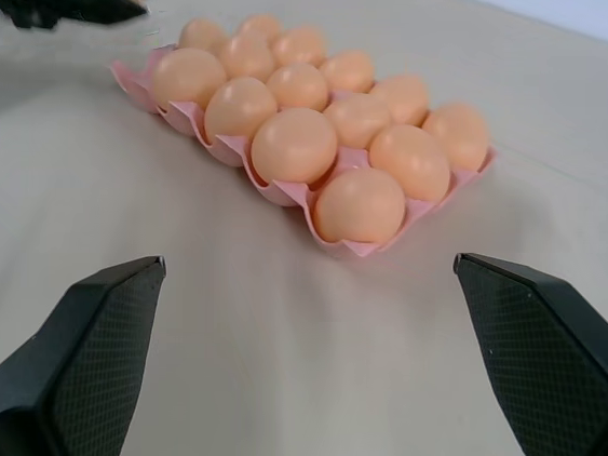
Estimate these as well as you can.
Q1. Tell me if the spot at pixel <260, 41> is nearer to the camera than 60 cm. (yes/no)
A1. Yes

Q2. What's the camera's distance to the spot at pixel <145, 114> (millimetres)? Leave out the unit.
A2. 301

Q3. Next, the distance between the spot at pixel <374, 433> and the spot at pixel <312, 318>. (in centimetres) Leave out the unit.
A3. 5.7

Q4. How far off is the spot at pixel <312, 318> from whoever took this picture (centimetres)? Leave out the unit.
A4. 19.9

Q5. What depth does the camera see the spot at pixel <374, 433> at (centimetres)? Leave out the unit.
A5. 16.5

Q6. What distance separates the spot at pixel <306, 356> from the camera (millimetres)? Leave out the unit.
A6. 185

